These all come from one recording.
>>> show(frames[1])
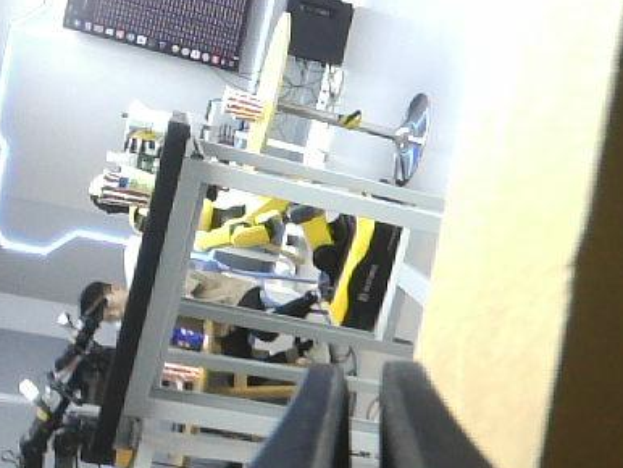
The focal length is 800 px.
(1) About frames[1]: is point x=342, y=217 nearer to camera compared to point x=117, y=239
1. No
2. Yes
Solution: 2. Yes
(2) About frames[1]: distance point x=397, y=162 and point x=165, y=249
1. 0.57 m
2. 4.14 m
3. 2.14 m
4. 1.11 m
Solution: 3. 2.14 m
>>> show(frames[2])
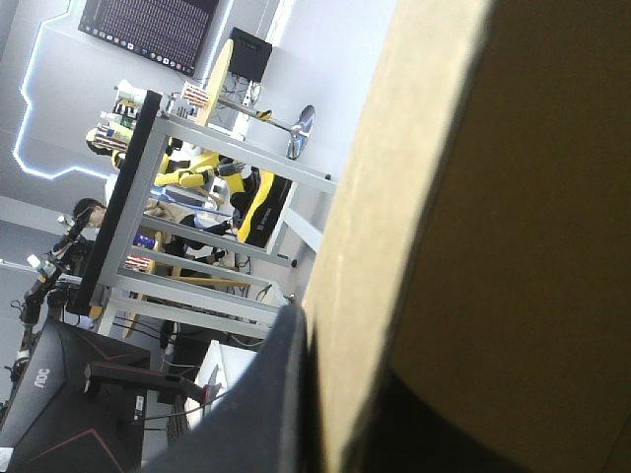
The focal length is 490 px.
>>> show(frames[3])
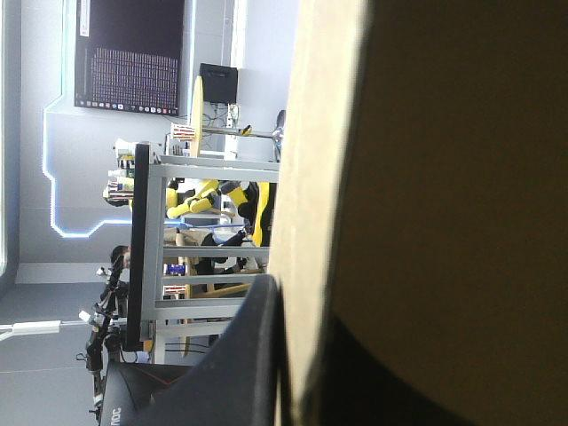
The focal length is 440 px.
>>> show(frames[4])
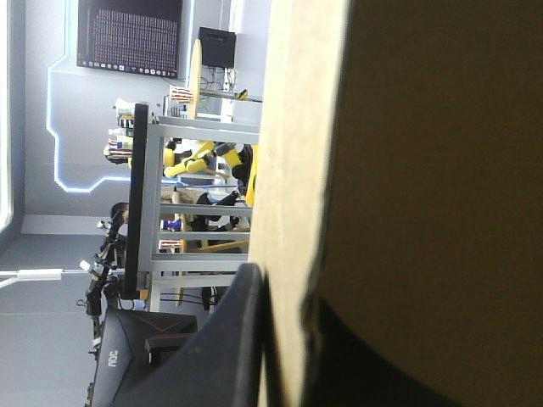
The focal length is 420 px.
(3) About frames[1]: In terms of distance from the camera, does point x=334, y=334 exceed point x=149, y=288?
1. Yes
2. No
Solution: 1. Yes
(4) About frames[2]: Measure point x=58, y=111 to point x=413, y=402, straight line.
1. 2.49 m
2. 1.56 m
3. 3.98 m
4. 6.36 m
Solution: 4. 6.36 m
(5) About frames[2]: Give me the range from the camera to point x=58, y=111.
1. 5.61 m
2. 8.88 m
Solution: 1. 5.61 m
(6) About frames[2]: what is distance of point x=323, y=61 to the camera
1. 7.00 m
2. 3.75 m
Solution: 2. 3.75 m
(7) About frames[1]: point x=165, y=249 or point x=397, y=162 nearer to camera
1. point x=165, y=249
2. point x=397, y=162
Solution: 1. point x=165, y=249
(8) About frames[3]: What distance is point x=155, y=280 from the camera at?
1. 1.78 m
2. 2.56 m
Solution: 1. 1.78 m
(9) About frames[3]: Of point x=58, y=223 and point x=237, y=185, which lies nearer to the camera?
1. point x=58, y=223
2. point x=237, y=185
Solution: 2. point x=237, y=185
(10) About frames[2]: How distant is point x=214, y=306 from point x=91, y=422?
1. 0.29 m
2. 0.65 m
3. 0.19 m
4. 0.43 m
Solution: 2. 0.65 m
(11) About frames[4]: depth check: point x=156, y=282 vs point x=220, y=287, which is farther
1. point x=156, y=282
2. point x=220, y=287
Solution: 2. point x=220, y=287
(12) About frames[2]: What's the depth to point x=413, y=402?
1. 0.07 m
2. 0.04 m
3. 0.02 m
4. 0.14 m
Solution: 1. 0.07 m
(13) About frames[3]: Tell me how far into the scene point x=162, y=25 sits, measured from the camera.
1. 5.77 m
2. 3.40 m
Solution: 1. 5.77 m
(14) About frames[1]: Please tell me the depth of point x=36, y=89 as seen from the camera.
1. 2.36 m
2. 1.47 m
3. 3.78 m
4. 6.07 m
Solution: 4. 6.07 m
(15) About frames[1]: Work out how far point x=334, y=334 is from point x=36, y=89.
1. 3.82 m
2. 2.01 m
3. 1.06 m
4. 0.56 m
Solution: 1. 3.82 m
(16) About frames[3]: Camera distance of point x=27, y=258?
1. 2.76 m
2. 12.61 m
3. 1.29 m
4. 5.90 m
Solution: 4. 5.90 m
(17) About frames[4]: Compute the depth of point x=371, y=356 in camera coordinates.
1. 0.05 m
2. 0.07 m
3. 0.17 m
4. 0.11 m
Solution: 2. 0.07 m
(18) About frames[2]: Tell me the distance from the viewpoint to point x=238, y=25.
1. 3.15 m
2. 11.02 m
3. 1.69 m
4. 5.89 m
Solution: 4. 5.89 m
